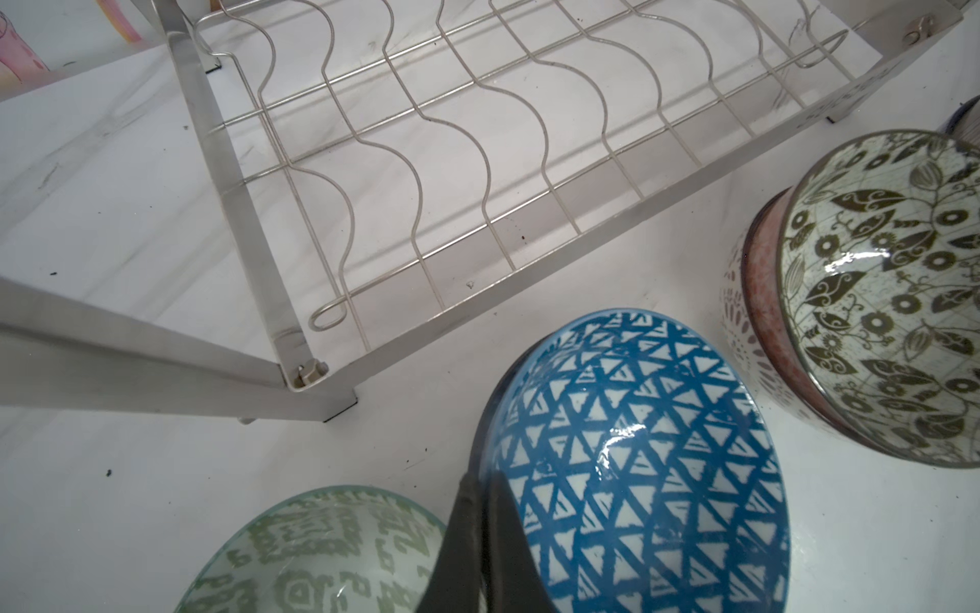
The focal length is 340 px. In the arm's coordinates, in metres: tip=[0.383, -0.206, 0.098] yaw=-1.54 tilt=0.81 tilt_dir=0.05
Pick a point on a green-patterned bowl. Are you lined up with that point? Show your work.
Green-patterned bowl: at (342, 550)
Going straight down, the gripper lands at: (484, 465)
Gap right in the image ≈ -0.062 m
Gap up in the image ≈ -0.030 m
Image right, in the arm's axes = (cos(yaw), sin(yaw)) = (cos(-1.54), sin(-1.54)) = (0.031, -1.000)
Image up, in the arm's axes = (-sin(yaw), cos(yaw)) = (1.000, 0.031)
Move = gap right × image right + gap up × image up = -0.062 × (0.031, -1.000) + (-0.030) × (1.000, 0.031) = (-0.032, 0.061) m
Goal = tip + move = (0.383, -0.206) + (-0.032, 0.061) = (0.351, -0.145) m
Length of the move = √((-0.032)² + 0.061²) = 0.069 m
Lined up (within 0.02 m)? 0.069 ≥ 0.02, so no
